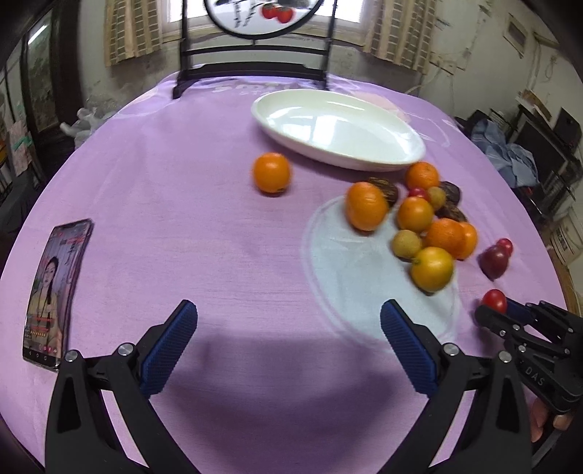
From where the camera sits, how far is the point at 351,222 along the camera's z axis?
0.191m

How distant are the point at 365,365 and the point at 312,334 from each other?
44mm

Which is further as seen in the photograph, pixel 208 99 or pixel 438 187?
pixel 208 99

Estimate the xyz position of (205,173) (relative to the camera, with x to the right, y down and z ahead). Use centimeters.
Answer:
(-8.9, -7.2, 22.3)

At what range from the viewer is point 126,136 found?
0.265 metres

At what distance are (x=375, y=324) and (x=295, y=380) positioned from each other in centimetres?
6.9

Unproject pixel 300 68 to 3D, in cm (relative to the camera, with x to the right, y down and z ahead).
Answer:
(3.0, -40.9, 41.7)

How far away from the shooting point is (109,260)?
151mm

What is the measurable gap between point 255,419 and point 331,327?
8.0 cm

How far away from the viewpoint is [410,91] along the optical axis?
0.838 m

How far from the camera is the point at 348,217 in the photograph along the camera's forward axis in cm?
19.2

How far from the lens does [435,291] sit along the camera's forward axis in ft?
0.499

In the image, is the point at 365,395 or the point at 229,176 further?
the point at 229,176

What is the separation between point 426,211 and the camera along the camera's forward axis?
183 millimetres

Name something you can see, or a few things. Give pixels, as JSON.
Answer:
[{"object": "tomato", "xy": [494, 299]}, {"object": "lit phone", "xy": [54, 291]}]

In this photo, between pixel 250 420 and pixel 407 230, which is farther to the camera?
pixel 407 230

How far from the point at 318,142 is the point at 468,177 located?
0.943 feet

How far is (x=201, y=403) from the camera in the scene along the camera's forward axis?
10.4cm
